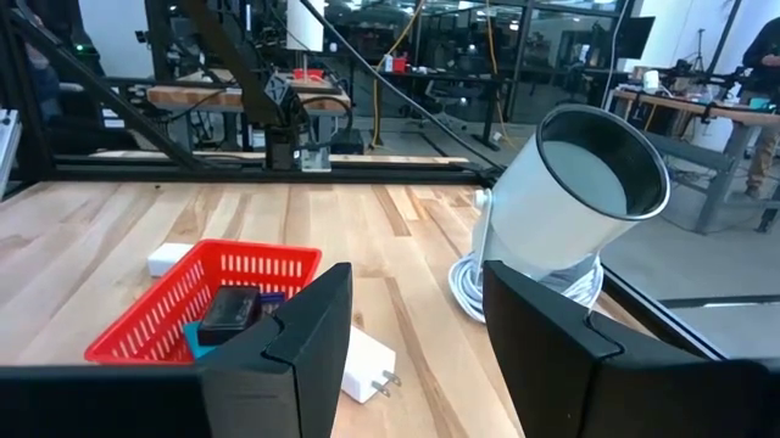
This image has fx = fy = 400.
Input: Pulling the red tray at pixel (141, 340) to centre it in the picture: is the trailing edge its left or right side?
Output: left
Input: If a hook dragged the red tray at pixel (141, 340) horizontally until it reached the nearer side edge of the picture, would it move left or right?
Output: left
